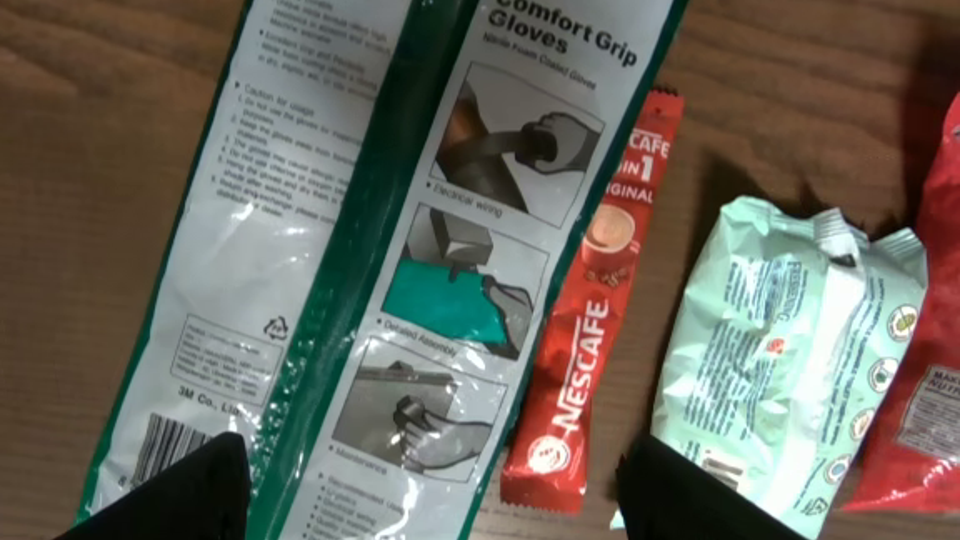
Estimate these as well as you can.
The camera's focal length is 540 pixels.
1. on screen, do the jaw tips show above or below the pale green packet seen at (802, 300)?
Below.
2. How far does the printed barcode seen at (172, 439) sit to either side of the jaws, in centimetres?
9.0 centimetres to the left.
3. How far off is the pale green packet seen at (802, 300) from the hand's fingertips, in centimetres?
15.6 centimetres.
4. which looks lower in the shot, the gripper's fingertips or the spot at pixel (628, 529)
The spot at pixel (628, 529).
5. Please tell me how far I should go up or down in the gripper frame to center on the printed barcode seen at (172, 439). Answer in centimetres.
6.2 centimetres down.
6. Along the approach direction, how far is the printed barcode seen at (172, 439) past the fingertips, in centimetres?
7.1 centimetres.
